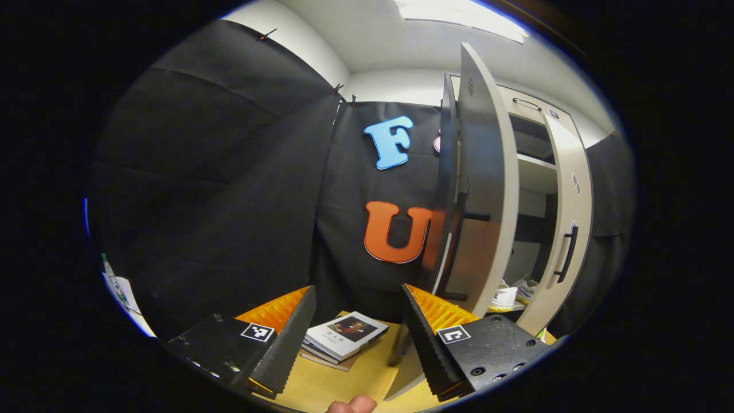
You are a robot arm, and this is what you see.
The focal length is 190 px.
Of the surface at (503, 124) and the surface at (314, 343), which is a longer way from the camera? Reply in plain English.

Of the surface at (503, 124) and the surface at (314, 343), the more distant from the viewpoint is the surface at (314, 343).

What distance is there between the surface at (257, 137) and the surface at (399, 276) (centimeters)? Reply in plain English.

Measured point to point, the surface at (257, 137) and the surface at (399, 276) are 83.7 cm apart.

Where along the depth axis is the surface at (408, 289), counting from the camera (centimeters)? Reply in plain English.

From the viewpoint of this photo, the surface at (408, 289) is 13.6 cm away.

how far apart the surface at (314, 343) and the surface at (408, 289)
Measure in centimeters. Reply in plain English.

The 3D distance between the surface at (314, 343) and the surface at (408, 289) comes to 46.2 cm.

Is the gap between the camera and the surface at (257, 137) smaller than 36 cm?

no

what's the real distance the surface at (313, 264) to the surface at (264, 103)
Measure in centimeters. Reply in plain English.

The estimated distance from the surface at (264, 103) to the surface at (313, 264) is 79.2 cm.

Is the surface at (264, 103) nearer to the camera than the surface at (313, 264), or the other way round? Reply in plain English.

Between the surface at (313, 264) and the surface at (264, 103), the lens is nearest to the surface at (264, 103).

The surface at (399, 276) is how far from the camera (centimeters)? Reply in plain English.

From the lens, the surface at (399, 276) is about 76.5 cm away.

